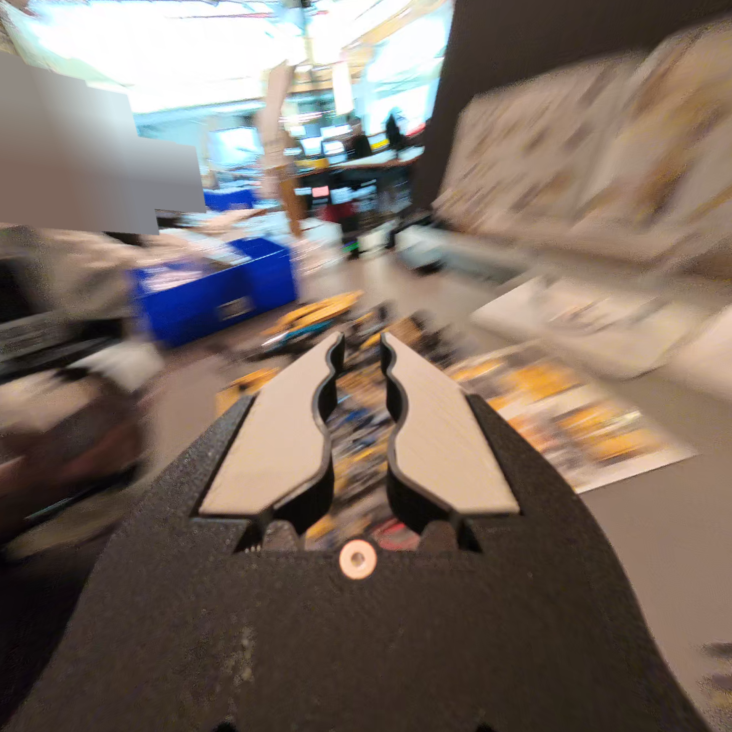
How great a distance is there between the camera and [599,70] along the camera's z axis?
276mm

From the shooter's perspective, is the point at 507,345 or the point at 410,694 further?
the point at 507,345

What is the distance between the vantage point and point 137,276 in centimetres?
61.6

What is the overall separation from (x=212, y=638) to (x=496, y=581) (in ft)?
0.143

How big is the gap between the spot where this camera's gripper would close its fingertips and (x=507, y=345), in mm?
326

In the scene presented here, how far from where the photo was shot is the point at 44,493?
0.882ft

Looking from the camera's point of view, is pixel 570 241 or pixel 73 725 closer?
pixel 73 725

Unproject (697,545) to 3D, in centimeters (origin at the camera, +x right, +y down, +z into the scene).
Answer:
(22.8, 12.3, 21.1)

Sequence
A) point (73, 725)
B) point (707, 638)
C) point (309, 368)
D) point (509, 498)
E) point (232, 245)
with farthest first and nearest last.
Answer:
1. point (232, 245)
2. point (707, 638)
3. point (309, 368)
4. point (509, 498)
5. point (73, 725)

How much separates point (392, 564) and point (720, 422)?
1.292 ft

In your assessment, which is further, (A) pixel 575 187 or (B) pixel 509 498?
(A) pixel 575 187

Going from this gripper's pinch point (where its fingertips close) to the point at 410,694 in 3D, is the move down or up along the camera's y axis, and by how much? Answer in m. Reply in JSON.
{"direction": "down", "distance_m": 0.056}

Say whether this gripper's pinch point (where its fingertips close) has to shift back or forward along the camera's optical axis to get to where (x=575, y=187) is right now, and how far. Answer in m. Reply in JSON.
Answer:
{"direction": "forward", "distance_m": 0.147}

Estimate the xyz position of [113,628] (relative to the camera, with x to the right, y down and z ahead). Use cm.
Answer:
(-3.9, 4.0, 4.7)

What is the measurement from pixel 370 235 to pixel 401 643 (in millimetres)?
1009

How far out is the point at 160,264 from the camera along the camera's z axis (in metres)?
0.614

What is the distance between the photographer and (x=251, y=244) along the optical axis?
71.4cm

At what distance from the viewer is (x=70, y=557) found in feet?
1.038

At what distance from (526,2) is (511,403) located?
42.3 cm

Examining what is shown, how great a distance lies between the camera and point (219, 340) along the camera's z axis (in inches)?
21.33

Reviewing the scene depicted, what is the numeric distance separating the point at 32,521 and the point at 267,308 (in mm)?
430

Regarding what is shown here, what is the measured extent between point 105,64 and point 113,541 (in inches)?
269.95

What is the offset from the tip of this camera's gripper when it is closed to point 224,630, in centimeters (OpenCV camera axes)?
(-2.0, 5.2, -10.9)

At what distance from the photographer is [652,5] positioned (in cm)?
24.6

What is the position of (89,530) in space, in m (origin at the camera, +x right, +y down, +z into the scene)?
(-0.297, 0.176, 0.330)

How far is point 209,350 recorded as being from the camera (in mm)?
517

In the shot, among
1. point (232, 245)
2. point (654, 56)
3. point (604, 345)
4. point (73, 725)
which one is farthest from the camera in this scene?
point (232, 245)
